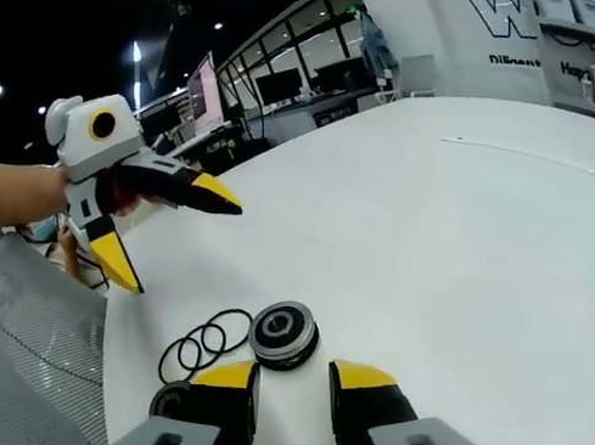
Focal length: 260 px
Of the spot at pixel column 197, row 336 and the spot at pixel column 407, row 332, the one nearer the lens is the spot at pixel column 407, row 332.
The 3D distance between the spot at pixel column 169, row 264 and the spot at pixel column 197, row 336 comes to 15.7 centimeters.
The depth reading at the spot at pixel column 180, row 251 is 32.7 centimeters.
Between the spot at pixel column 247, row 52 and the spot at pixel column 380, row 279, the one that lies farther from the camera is the spot at pixel column 247, row 52.
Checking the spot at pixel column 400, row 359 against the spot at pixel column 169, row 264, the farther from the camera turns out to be the spot at pixel column 169, row 264.
